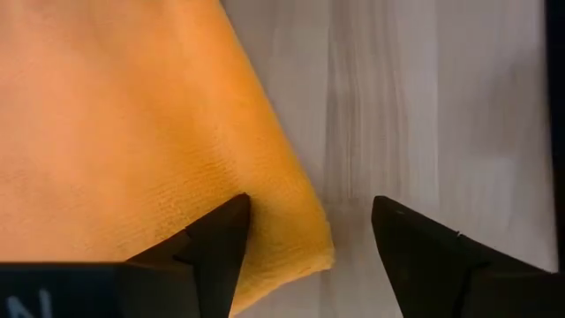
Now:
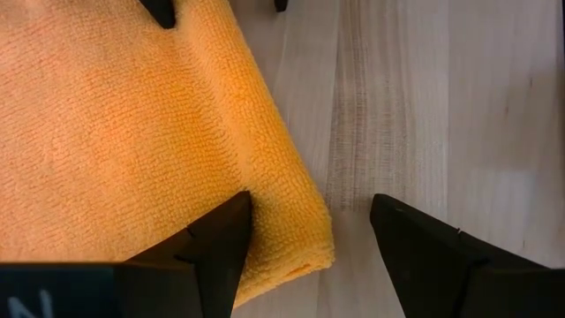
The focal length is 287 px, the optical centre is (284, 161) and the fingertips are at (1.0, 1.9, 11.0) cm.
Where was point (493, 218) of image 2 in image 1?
[480, 207]
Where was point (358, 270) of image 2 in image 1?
[359, 266]
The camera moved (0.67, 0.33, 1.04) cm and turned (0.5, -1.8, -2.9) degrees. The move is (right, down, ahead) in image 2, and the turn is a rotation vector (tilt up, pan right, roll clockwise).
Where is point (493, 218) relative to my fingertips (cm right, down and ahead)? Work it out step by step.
Same point in image 1: (480, 207)
Lens distortion: small
Corrected for the turn = (480, 207) rotated by (-0.5, 1.8, 2.9) degrees = (491, 221)
Shift in y = 221 - 218 = 3 px, too small to triangulate
Estimated depth: about 10.2 cm
Right of the camera = (x - centre x) * depth / focal length = (493 - 284) * 10.2 / 287 = 7.4 cm
Down from the camera = (y - centre y) * depth / focal length = (218 - 161) * 10.2 / 287 = 2.0 cm
Offset = (right, down, depth) - fingertips = (7.4, 2.0, 10.2) - (1.0, 1.9, 11.0) = (6.4, 0.1, -0.8) cm
Is that point where the fingertips would close? no
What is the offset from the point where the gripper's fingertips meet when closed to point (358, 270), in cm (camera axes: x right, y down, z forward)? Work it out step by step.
Same point in image 1: (359, 266)
Lens distortion: small, but the point shifts too little to triangulate reliably
Estimated depth: about 10.4 cm
Right of the camera = (x - centre x) * depth / focal length = (358 - 284) * 10.4 / 287 = 2.7 cm
Down from the camera = (y - centre y) * depth / focal length = (270 - 161) * 10.4 / 287 = 3.9 cm
Offset = (right, down, depth) - fingertips = (2.7, 3.9, 10.4) - (1.0, 1.9, 11.0) = (1.7, 2.0, -0.6) cm
Is that point where the fingertips would close? maybe
